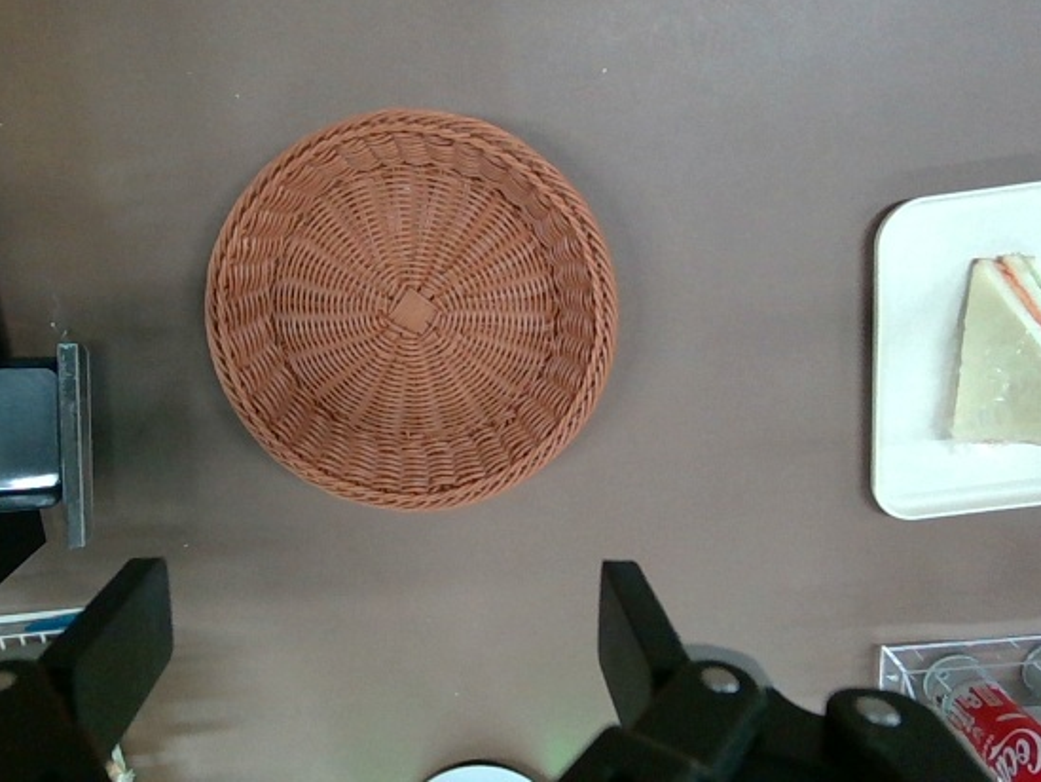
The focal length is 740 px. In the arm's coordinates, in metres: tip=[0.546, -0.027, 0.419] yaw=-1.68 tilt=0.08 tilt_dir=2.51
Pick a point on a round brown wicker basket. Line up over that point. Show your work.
Round brown wicker basket: at (412, 304)
Going straight down, the gripper lands at: (446, 281)
Gap right in the image ≈ -0.026 m
Gap up in the image ≈ -0.018 m
Image right, in the arm's axes = (cos(yaw), sin(yaw)) = (cos(-1.68), sin(-1.68)) = (-0.109, -0.994)
Image up, in the arm's axes = (-sin(yaw), cos(yaw)) = (0.994, -0.109)
Move = gap right × image right + gap up × image up = -0.026 × (-0.109, -0.994) + (-0.018) × (0.994, -0.109) = (-0.015, 0.028) m
Goal = tip + move = (0.546, -0.027) + (-0.015, 0.028) = (0.531, 0.001) m
Distance to move = √((-0.015)² + 0.028²) = 0.032 m
Lined up already (within 0.02 m)? 0.032 ≥ 0.02, so no
